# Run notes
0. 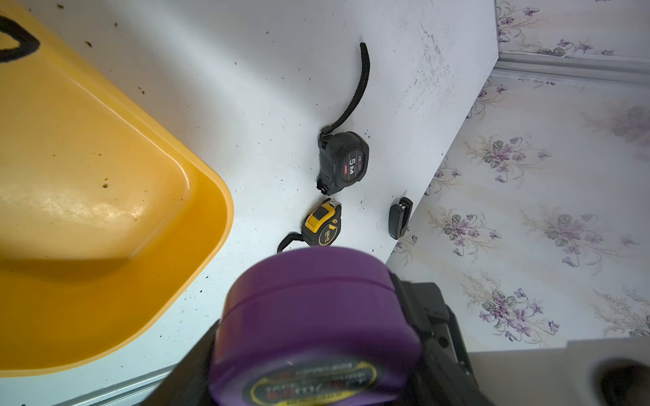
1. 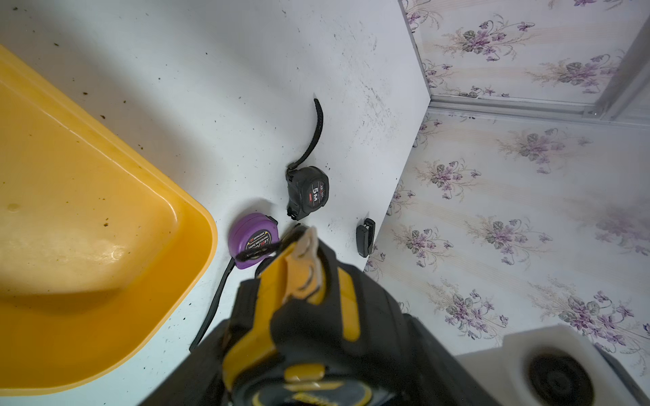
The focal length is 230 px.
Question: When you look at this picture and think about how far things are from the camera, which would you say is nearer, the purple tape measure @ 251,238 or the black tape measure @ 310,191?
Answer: purple tape measure

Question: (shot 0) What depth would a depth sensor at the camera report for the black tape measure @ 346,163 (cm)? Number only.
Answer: 29.3

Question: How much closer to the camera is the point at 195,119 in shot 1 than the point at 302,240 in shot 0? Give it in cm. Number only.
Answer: 12.3

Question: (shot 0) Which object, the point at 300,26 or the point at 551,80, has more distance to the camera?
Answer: point at 551,80

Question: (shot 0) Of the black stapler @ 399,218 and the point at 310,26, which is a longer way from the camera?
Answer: black stapler @ 399,218

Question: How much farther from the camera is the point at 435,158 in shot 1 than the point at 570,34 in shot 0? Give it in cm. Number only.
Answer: 26.9

